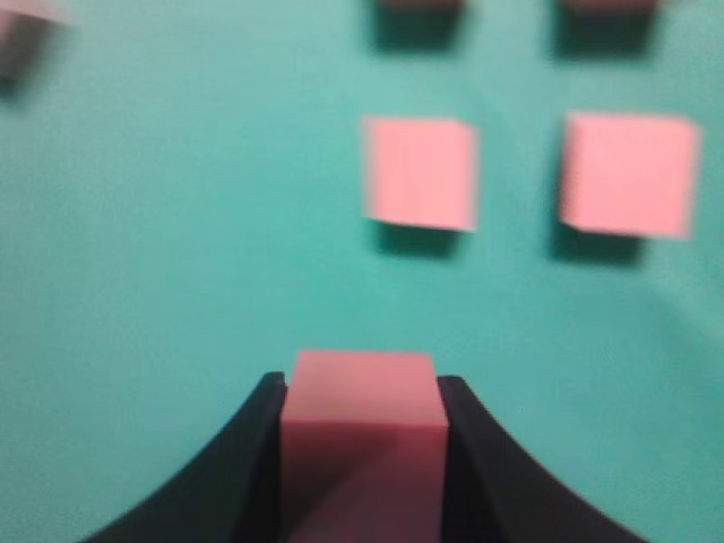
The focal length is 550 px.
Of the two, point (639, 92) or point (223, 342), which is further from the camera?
point (223, 342)

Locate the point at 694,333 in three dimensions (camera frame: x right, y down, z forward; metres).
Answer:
(0.111, 0.028, 0.188)

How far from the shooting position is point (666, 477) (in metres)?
0.20

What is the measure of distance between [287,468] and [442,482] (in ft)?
0.09

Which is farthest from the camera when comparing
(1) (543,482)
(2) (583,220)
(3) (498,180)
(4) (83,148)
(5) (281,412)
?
(4) (83,148)

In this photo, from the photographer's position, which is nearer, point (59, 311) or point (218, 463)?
point (218, 463)

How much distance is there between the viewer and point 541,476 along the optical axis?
8.1 centimetres

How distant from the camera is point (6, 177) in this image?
0.750 ft

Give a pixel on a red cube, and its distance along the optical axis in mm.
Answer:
(362, 436), 98 mm

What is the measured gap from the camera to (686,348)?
0.622ft

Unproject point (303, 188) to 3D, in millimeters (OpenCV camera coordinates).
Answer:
(-22, -23, 204)

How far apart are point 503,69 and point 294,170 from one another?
7.9 cm

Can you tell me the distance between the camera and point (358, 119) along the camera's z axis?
0.19 meters

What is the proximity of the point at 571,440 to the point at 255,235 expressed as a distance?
14.1 centimetres

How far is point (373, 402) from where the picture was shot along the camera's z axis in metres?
0.10

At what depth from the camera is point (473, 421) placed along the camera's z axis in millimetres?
96

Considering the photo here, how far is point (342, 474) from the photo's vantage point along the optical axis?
0.10 meters

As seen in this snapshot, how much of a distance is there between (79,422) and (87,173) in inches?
4.62
